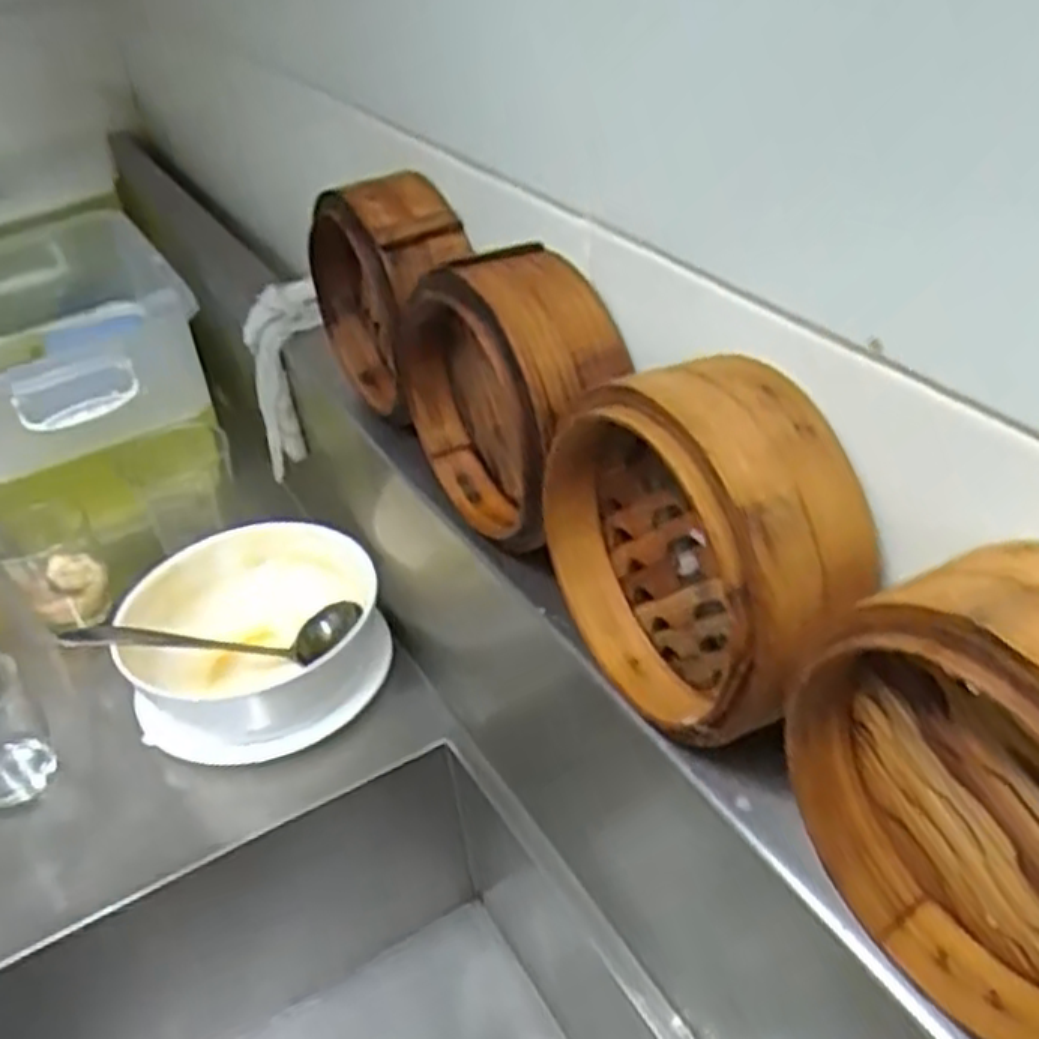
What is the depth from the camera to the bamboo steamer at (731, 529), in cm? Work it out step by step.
Opposite edges: (711, 355), (711, 748)
True size parallel to the image plane ~ 15.7 cm
Apparent size = 748 - 355 = 393 px
Focal length ~ 980 px
Distance from the camera = focal length * true size / apparent size = 980 * 15.7 / 393 = 39.2 cm
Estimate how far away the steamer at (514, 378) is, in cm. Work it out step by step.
Opposite edges: (576, 267), (454, 506)
True size parallel to the image plane ~ 13.9 cm
Apparent size = sqrt((576 - 454)**2 + (506 - 267)**2) = 268 px
Distance from the camera = focal length * true size / apparent size = 980 * 13.9 / 268 = 50.8 cm
